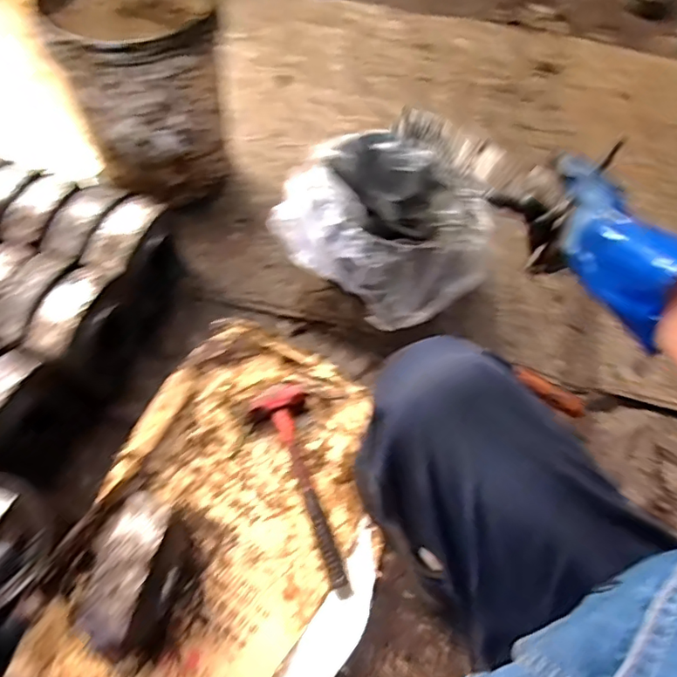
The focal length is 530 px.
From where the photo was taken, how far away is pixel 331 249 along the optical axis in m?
0.88

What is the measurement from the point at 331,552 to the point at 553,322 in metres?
0.57

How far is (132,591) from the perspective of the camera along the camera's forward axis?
1.901 feet

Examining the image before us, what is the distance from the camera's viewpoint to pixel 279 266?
1.04 metres

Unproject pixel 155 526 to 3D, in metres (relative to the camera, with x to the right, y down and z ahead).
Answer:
(-0.224, 0.230, 0.626)

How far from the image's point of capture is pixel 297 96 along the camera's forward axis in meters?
1.23

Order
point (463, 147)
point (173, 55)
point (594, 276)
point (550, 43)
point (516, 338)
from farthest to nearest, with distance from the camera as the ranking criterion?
point (550, 43) → point (516, 338) → point (173, 55) → point (463, 147) → point (594, 276)

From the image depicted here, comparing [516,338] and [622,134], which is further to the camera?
[622,134]

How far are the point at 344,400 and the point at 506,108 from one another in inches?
31.29

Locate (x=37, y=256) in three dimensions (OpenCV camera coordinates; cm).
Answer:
(-46.7, -12.6, 79.8)

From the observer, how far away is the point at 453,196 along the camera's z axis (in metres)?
0.97

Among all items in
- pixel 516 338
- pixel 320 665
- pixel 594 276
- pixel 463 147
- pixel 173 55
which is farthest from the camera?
pixel 516 338

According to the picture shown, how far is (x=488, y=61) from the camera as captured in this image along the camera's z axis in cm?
128.2

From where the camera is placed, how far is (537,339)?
3.183 ft

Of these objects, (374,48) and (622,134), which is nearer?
(622,134)

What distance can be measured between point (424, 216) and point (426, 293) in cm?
21.9

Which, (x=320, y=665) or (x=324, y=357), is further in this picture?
(x=324, y=357)

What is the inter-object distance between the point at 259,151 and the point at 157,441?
660 millimetres

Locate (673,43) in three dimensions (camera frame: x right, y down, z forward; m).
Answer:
(0.747, -0.660, 1.245)

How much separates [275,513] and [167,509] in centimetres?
20.5

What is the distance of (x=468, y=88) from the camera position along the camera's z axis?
4.071ft

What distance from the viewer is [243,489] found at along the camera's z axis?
81.4cm

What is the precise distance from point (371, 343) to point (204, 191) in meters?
0.45
